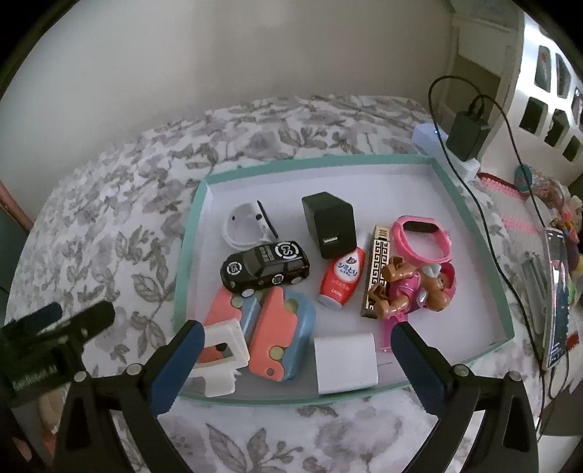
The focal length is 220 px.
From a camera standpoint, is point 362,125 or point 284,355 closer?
point 284,355

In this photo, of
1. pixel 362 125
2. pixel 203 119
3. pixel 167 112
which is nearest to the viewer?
pixel 362 125

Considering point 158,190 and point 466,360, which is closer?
point 466,360

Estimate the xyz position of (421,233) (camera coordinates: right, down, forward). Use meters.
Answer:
(0.130, -0.024, 0.205)

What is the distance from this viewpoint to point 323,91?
0.416 meters

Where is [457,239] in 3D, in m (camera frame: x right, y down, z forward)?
(0.177, -0.018, 0.198)

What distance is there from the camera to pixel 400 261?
17.0 cm

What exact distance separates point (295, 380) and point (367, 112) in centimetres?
42.8

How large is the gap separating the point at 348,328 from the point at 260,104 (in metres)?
0.450

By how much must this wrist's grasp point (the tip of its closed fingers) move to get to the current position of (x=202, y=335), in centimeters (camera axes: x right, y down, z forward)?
(-4.7, 0.2, -3.0)

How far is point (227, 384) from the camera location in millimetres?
128

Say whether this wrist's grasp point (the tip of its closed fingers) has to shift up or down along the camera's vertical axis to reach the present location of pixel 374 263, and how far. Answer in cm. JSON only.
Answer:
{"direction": "up", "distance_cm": 3.1}

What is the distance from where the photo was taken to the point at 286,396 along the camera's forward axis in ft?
0.491

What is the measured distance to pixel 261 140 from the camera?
0.997 ft

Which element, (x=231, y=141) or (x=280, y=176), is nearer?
(x=280, y=176)

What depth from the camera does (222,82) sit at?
1.271 feet

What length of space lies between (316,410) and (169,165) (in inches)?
15.54

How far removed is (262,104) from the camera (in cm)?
38.7

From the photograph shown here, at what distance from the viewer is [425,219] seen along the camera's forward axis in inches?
7.51

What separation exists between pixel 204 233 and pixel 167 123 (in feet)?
1.420

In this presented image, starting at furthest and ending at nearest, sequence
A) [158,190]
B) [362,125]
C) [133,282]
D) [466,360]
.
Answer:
[362,125]
[158,190]
[133,282]
[466,360]

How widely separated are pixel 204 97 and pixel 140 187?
0.300 meters

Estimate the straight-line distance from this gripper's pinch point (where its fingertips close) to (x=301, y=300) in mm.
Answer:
37

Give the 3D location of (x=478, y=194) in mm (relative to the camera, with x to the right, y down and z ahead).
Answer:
(260, -89, 232)

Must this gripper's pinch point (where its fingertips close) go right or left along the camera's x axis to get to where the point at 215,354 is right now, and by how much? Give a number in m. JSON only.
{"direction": "left", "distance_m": 0.061}

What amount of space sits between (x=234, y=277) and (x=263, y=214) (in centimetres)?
6.3

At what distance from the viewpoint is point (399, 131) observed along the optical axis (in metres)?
0.303
